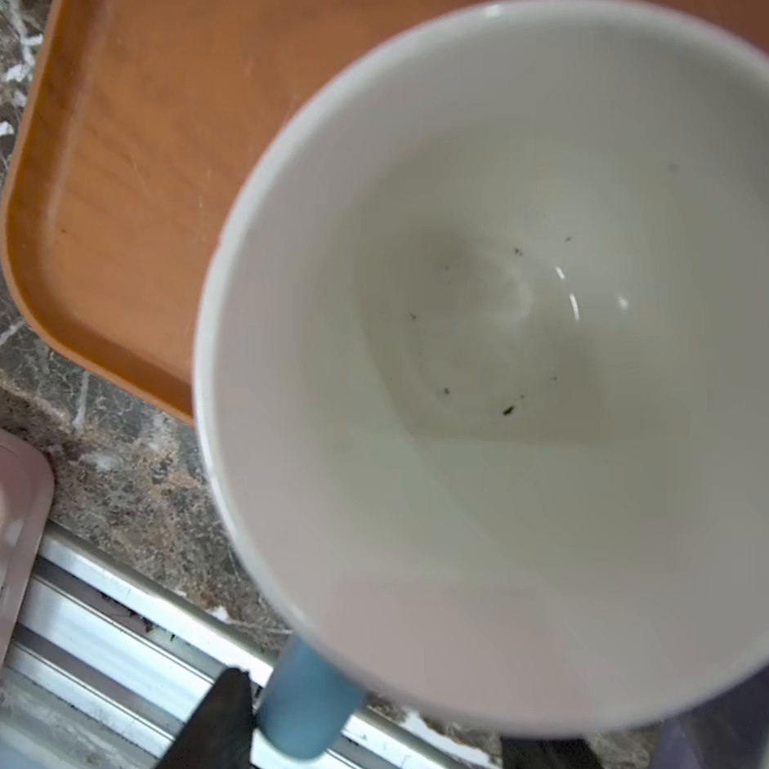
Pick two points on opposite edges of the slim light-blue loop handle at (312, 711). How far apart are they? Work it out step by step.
Physical size ≈ 1.5 cm
Edge pixels: (270, 676), (341, 736)
Apparent size = √((341 − 270)² + (736 − 676)²) = 93 px
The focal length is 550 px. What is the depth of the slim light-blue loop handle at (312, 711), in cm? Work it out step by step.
Depth = focal length × physical size ÷ apparent size = 550 × 1.5 ÷ 93 = 8.9 cm
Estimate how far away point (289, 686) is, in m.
0.088
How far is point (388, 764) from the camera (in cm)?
20.0
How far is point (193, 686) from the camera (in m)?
0.207
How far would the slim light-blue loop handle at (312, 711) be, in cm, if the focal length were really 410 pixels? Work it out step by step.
Depth = focal length × physical size ÷ apparent size = 410 × 1.5 ÷ 93 = 6.6 cm
